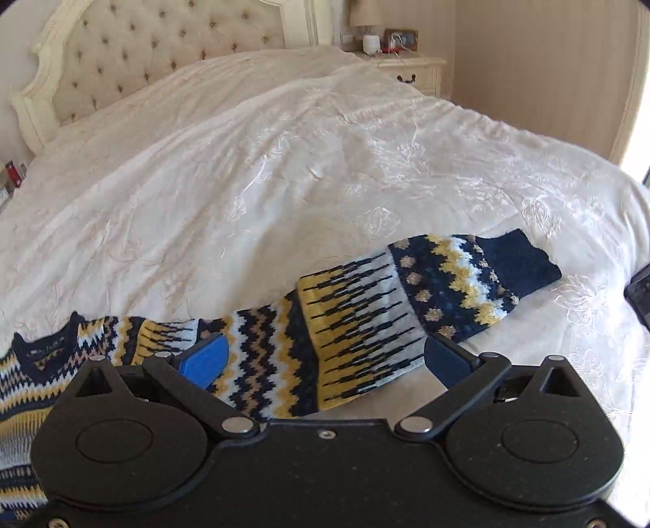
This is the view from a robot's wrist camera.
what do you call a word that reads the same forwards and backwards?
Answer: It's called a palindrome.
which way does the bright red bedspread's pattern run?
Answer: The bedspread is cream, not red.
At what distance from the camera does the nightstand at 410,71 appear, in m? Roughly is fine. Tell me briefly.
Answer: The depth is 1.31 meters.
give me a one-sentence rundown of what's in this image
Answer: A black gripper with blue pads is over a bed with a cream bedspread, where a patterned navy, yellow and white knit garment is laid out with one sleeve stretched across.
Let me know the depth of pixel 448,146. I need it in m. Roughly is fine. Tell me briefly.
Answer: The depth is 0.48 meters.
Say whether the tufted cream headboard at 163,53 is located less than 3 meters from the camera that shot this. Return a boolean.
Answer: True
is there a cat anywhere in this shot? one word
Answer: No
